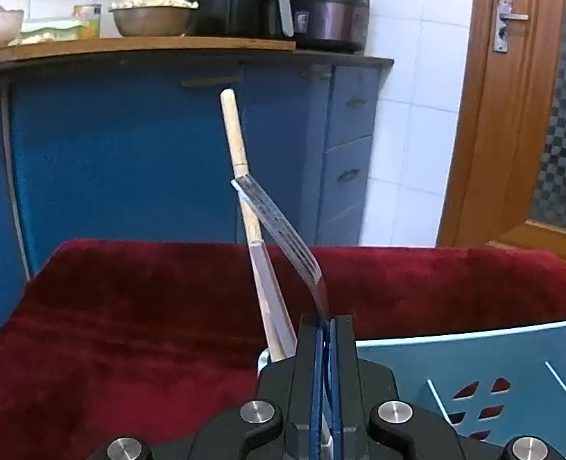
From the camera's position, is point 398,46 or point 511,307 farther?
point 398,46

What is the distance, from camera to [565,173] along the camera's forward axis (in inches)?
46.24

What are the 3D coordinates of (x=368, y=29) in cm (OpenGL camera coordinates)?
(28.8, 70.3, -136.4)

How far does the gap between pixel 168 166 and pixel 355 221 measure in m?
0.970

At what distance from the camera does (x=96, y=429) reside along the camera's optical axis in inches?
8.49

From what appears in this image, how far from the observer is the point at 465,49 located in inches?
48.07

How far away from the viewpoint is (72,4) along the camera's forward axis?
0.878 m

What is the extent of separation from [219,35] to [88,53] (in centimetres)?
58.8

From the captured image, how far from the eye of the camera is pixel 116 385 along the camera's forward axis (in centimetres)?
25.0

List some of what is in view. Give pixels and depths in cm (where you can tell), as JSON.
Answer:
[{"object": "fork", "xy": [281, 229]}, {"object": "pale blue caddy", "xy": [520, 352], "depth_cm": 15.7}]

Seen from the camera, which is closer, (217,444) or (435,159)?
(217,444)

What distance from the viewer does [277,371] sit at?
0.097 metres

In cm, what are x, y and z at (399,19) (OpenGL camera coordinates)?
(38.3, 71.8, -129.7)

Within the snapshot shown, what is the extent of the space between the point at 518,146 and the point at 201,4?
1062 mm

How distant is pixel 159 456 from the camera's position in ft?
0.242

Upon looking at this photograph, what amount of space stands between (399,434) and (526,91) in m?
1.403

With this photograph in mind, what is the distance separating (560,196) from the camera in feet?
3.962

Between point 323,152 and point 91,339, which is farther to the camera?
point 323,152
